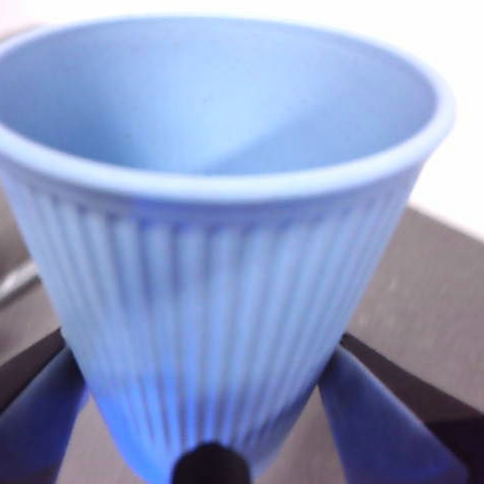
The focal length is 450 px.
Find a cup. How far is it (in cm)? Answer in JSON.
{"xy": [147, 231], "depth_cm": 5.4}
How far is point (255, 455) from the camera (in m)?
0.10
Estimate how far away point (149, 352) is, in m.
0.07
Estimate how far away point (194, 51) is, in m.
0.10
